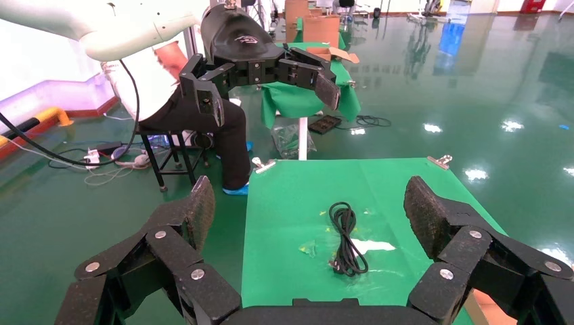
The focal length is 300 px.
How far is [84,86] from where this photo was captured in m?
2.820

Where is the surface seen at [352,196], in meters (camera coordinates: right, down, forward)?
(0.174, 0.085, 0.813)

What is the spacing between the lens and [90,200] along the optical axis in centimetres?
190.7

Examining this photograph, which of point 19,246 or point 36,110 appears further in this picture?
point 36,110

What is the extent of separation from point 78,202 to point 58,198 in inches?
6.50

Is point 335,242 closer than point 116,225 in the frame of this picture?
Yes

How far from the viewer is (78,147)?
2425mm

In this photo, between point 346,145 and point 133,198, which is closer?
point 133,198

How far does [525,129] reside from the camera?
2532 mm

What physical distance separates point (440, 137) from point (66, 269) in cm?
271.4

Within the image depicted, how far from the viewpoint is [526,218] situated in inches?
66.15

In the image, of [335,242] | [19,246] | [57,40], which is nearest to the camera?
[335,242]

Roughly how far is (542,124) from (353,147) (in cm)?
173.5

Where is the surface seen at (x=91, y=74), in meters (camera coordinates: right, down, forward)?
(-1.939, -0.902, 2.875)

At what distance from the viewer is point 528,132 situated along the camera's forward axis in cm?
248.8

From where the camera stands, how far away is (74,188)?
2005mm

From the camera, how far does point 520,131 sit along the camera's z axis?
2506 mm

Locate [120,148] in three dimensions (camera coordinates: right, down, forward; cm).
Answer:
(-137.1, -14.0, 238.3)

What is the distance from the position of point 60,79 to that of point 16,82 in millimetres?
376

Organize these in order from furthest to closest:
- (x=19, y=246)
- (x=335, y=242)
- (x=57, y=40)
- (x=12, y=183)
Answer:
(x=57, y=40), (x=12, y=183), (x=19, y=246), (x=335, y=242)

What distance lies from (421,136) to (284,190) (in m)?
2.045

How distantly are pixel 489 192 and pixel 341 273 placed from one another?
1746 mm

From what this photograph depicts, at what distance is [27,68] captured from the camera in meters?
2.486
